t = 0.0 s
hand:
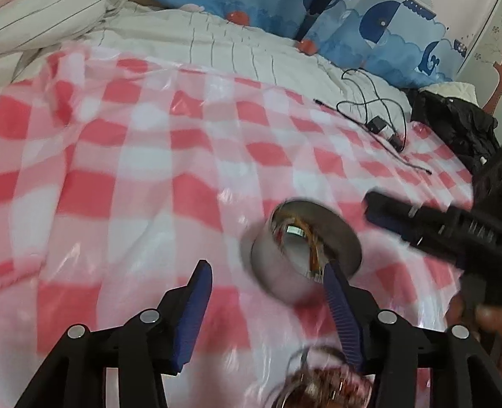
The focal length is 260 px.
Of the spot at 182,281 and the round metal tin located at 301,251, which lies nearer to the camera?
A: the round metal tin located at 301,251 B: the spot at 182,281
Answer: B
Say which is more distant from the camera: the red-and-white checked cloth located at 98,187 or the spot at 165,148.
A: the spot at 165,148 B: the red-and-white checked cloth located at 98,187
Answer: A
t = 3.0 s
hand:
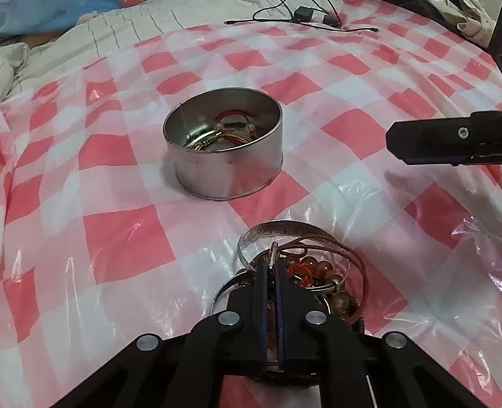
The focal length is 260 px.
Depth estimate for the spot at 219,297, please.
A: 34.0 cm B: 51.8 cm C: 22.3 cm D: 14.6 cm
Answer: D
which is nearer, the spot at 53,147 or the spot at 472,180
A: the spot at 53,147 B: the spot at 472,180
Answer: B
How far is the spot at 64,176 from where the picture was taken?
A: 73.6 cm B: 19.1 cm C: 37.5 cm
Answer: B
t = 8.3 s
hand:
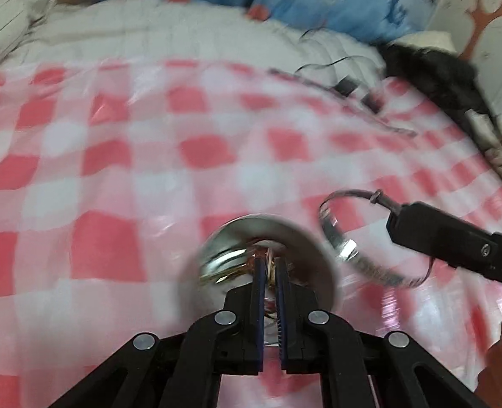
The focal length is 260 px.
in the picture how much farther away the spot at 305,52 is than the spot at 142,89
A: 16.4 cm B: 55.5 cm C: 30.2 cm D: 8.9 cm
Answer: C
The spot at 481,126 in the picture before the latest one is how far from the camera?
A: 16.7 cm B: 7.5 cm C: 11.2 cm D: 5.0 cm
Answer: B
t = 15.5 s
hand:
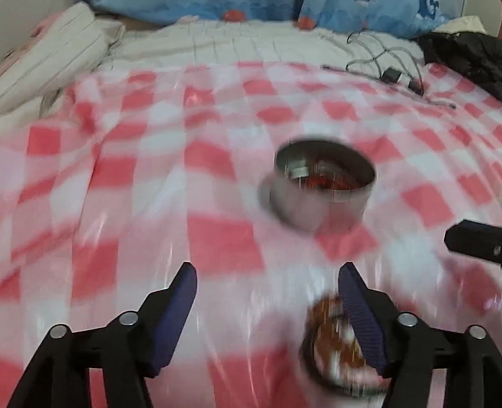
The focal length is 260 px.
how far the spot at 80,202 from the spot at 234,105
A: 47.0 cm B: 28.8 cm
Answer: B
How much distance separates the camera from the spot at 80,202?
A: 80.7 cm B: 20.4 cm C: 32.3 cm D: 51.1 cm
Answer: B
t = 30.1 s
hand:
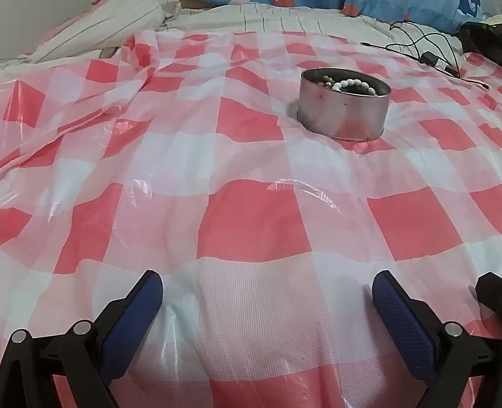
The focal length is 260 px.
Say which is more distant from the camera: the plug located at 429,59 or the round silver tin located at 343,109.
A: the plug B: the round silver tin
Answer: A
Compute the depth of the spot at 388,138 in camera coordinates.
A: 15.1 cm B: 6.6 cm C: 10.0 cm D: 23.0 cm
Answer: D
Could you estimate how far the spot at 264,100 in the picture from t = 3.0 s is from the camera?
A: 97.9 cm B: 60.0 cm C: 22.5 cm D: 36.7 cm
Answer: C
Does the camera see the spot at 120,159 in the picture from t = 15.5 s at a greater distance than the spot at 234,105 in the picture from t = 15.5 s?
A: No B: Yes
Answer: A
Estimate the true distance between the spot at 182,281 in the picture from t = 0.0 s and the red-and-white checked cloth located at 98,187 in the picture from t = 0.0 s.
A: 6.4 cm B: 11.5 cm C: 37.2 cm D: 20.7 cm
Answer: B
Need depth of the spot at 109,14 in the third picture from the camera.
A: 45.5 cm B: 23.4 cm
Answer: A
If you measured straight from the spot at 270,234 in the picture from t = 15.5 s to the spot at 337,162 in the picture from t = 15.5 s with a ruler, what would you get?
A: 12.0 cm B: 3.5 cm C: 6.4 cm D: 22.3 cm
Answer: A
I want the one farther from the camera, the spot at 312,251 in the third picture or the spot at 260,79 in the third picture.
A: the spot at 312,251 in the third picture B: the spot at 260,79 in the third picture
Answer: B
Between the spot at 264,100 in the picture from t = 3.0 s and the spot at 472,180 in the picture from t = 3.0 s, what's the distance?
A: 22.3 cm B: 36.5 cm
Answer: A
